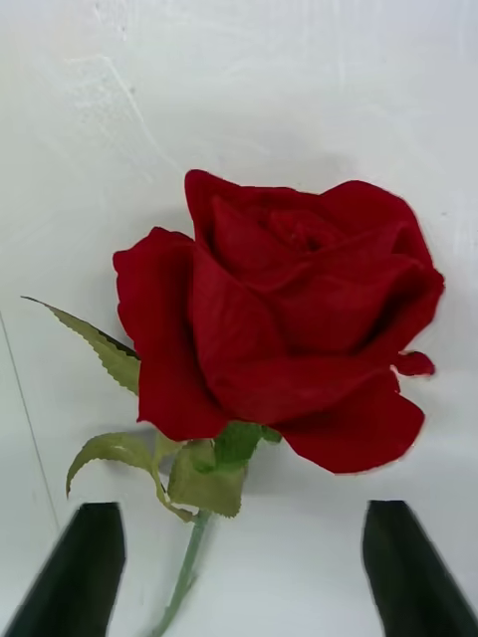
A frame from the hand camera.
Check: point (458, 34) nearer than 4 cm to camera? Yes or no?
No
Range to point (132, 189)? Reply in plain English.
Somewhere near 13.5 cm.
Tell me the distance from the viewpoint to point (135, 155). Reply in plain English.
Roughly 13.1 cm.
how far away is point (200, 466) from the camera in this shot
Reply in plain English.
14.3 cm from the camera.
which of point (88, 409) and point (111, 516) does the camera see from farther away
Reply in plain English.
My answer is point (88, 409).
How far does the camera sit from point (412, 347)? Reply in plain English.
Roughly 13.7 cm.
